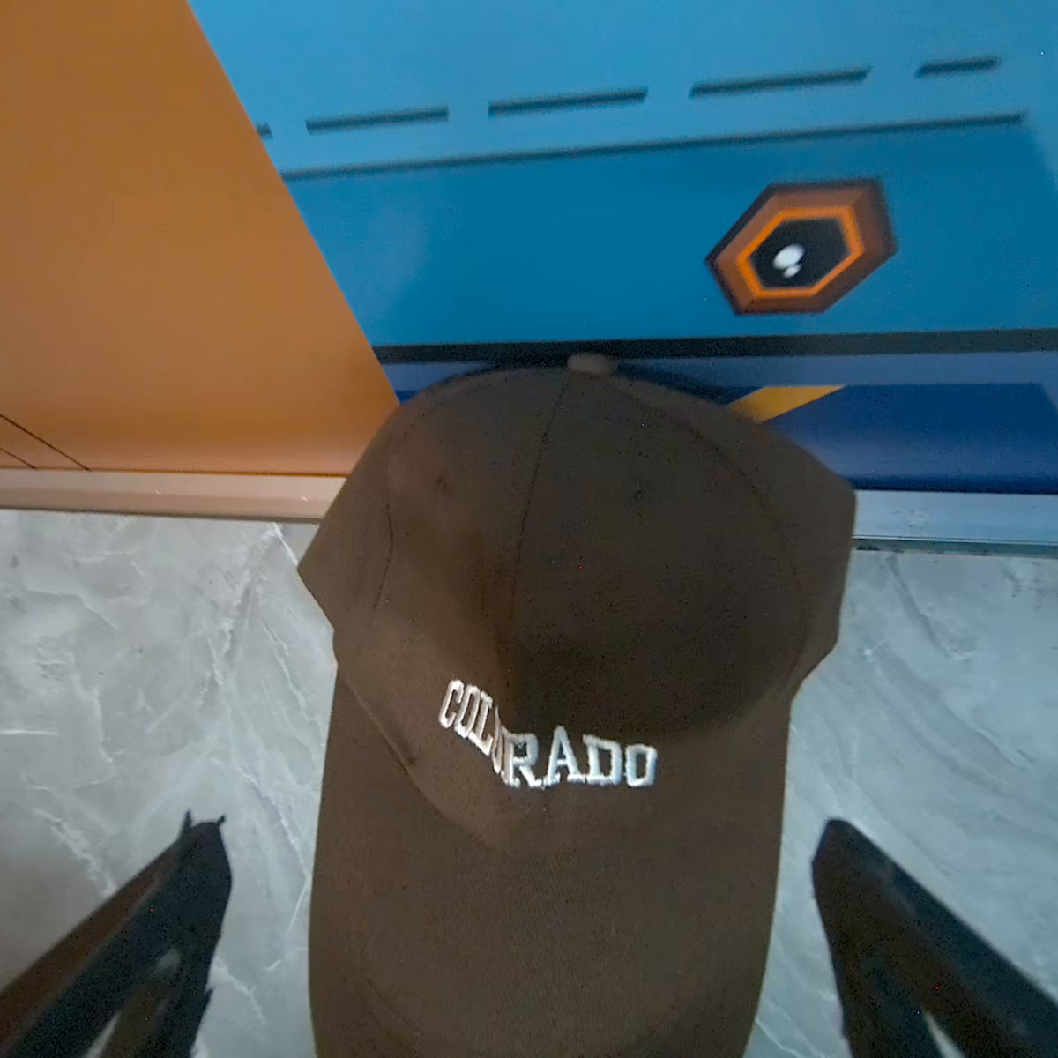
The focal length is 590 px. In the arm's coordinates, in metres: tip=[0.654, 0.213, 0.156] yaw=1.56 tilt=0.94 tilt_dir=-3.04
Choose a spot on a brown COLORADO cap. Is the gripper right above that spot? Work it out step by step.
Brown COLORADO cap: pixel (575, 563)
Spot straight below the gripper: (566, 849)
Offset right in the image ≈ 0.008 m
Offset up in the image ≈ 0.061 m
Image right, in the arm's axes = (cos(yaw), sin(yaw)) = (cos(1.56), sin(1.56)) = (0.011, 1.000)
Image up, in the arm's axes = (-sin(yaw), cos(yaw)) = (-1.000, 0.011)
Move = offset right × image right + offset up × image up = 0.008 × (0.011, 1.000) + 0.061 × (-1.000, 0.011) = (-0.061, 0.009) m
New position = tip + move = (0.654, 0.213) + (-0.061, 0.009) = (0.593, 0.222) m
Length of the move = √((-0.061)² + 0.009²) = 0.062 m
Lined up (within 0.02 m)? 0.062 ≥ 0.02, so no
